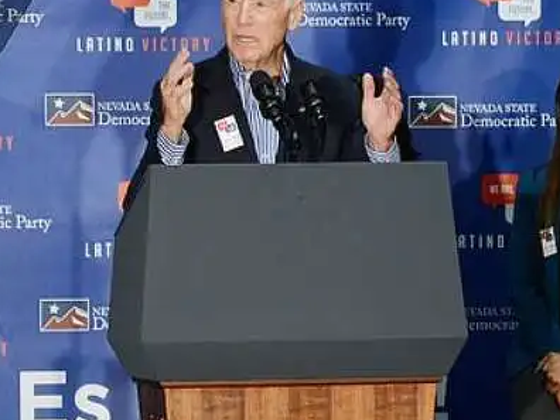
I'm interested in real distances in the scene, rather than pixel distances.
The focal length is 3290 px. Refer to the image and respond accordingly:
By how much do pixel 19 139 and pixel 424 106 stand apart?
1204 millimetres

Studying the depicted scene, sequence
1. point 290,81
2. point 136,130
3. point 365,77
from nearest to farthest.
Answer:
point 365,77 < point 290,81 < point 136,130

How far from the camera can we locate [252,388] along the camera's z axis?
5061 millimetres

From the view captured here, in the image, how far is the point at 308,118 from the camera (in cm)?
600

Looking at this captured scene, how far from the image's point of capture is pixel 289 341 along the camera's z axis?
196 inches

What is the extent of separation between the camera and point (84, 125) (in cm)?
956

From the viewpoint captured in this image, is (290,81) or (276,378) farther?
(290,81)

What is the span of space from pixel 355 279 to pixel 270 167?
0.22 meters

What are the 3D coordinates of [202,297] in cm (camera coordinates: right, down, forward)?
(-12, 13, 498)

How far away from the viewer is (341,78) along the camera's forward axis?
8391 millimetres

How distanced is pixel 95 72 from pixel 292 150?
3.69m

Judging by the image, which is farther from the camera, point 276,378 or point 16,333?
point 16,333

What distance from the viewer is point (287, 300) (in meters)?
5.02

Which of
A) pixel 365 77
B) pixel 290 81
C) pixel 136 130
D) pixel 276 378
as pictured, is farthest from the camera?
pixel 136 130

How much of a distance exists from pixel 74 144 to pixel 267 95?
12.8 ft

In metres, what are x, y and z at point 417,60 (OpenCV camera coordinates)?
(0.41, -0.44, 9.70)

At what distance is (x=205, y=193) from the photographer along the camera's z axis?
5.06 m

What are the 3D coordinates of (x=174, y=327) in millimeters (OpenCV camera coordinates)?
(-158, 176, 4928)

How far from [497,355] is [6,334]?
144 cm

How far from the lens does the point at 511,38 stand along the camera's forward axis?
9.73 metres

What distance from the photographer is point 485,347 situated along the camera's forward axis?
9.67 metres

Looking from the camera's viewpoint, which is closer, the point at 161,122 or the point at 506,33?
the point at 161,122

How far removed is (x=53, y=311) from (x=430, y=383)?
14.6 ft
